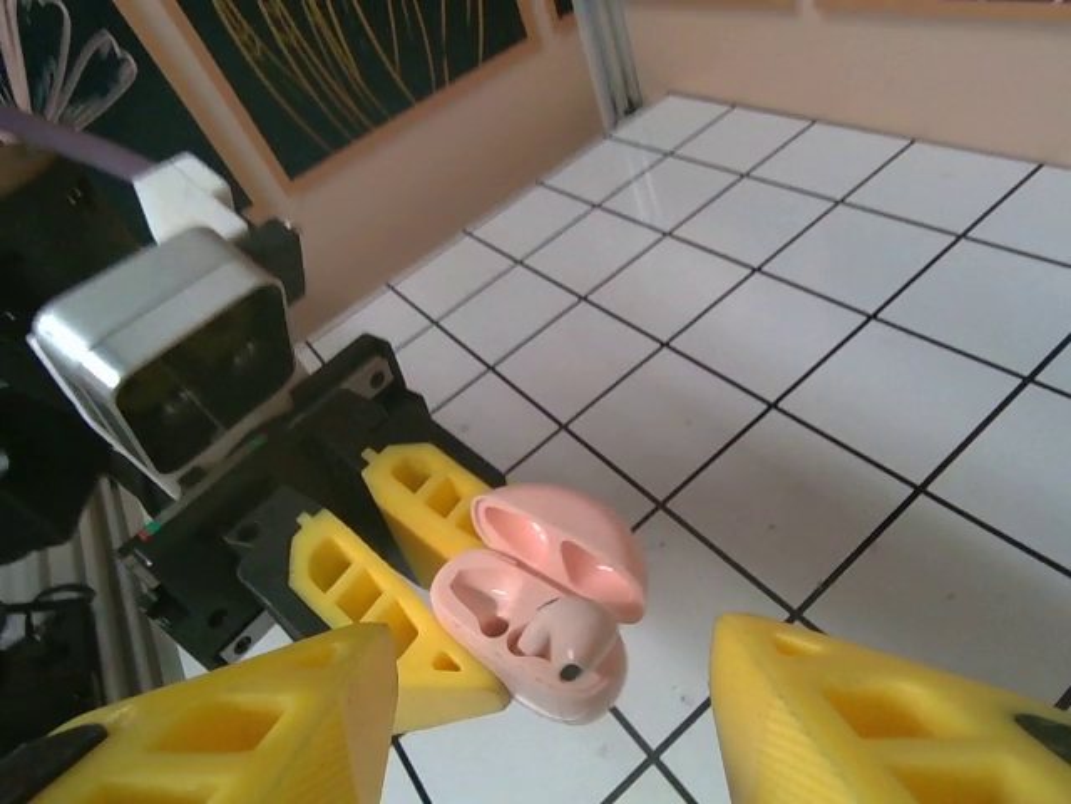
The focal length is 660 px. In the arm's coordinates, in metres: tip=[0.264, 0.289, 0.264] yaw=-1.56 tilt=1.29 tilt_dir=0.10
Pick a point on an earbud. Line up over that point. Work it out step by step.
Earbud: pixel (561, 640)
Going straight down, the gripper lands: below the image
Error right in the image ≈ -0.007 m
Error up in the image ≈ 0.018 m
Image right, in the arm's axes = (cos(yaw), sin(yaw)) = (cos(-1.56), sin(-1.56)) = (0.011, -1.000)
Image up, in the arm's axes = (-sin(yaw), cos(yaw)) = (1.000, 0.011)
Move = error right × image right + error up × image up = -0.007 × (0.011, -1.000) + 0.018 × (1.000, 0.011) = (0.018, 0.007) m
Goal = tip + move = (0.264, 0.289) + (0.018, 0.007) = (0.282, 0.296) m
Length of the move = √(0.018² + 0.007²) = 0.019 m
Lined up before moving (within 0.02 m)? 0.019 < 0.02, so yes
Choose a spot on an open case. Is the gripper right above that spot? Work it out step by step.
Open case: pixel (531, 607)
Going straight down, the gripper lands: below the image
Error right in the image ≈ -0.017 m
Error up in the image ≈ 0.033 m
Image right, in the arm's axes = (cos(yaw), sin(yaw)) = (cos(-1.56), sin(-1.56)) = (0.011, -1.000)
Image up, in the arm's axes = (-sin(yaw), cos(yaw)) = (1.000, 0.011)
Move = error right × image right + error up × image up = -0.017 × (0.011, -1.000) + 0.033 × (1.000, 0.011) = (0.033, 0.017) m
Goal = tip + move = (0.264, 0.289) + (0.033, 0.017) = (0.297, 0.306) m
Length of the move = √(0.033² + 0.017²) = 0.037 m
Lined up (within 0.02 m)? 0.037 ≥ 0.02, so no
